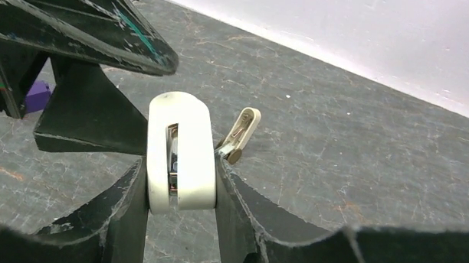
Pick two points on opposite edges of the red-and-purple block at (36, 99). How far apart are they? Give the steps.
Physical size ≈ 5.0 cm
Edges: (30, 112), (45, 83)
Apparent size = sqrt((45 - 30)^2 + (112 - 83)^2) = 33 px
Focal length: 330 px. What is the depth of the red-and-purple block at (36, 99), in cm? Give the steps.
Distance = focal length * physical size / apparent size = 330 * 5.0 / 33 = 50.0 cm
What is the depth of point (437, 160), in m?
0.46
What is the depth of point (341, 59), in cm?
64.0
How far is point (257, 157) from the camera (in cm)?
45.3
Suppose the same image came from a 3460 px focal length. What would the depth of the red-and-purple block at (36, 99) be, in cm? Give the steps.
Distance = focal length * physical size / apparent size = 3460 * 5.0 / 33 = 524.2 cm
